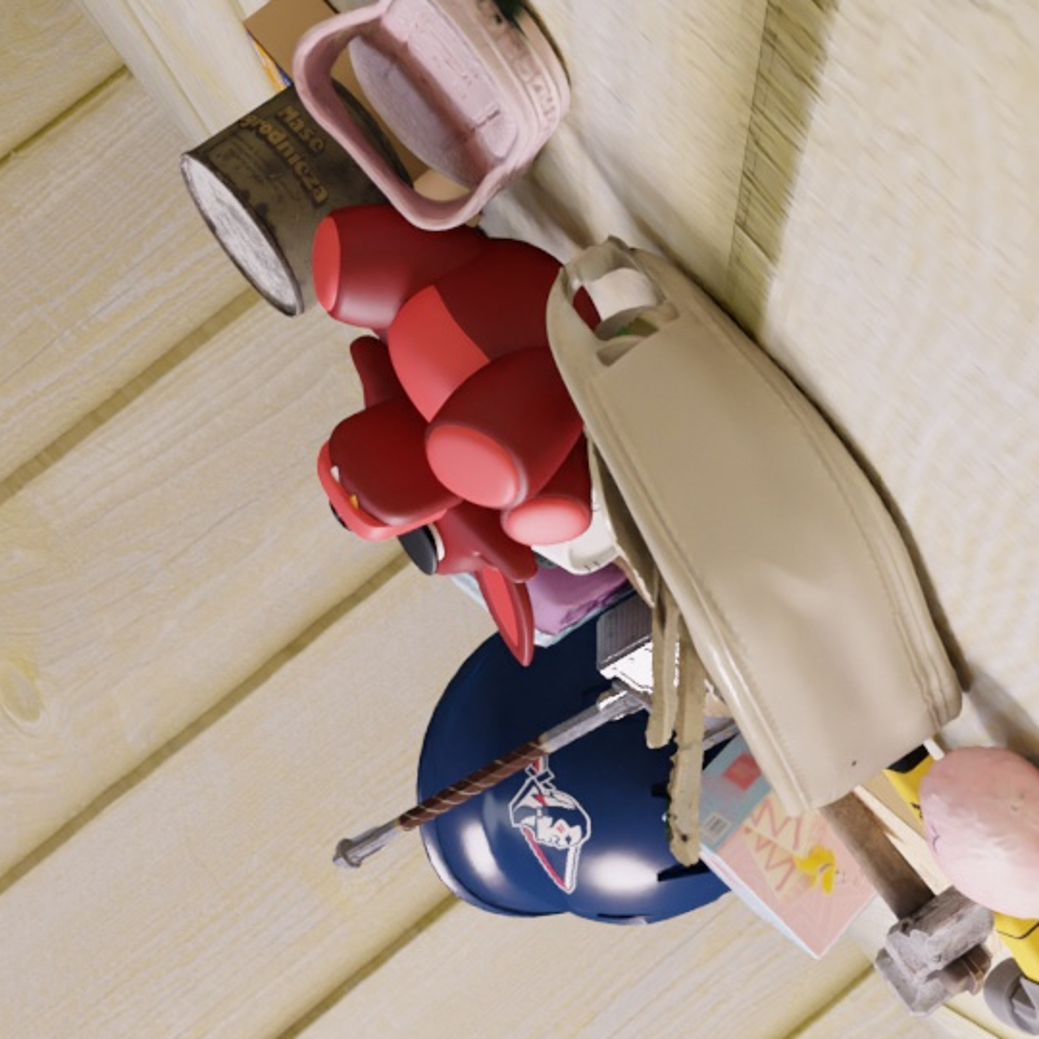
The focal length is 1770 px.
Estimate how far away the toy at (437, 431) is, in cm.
78.5
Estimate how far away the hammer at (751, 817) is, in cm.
88.6
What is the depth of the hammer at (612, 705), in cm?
106.9
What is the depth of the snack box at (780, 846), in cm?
104.4
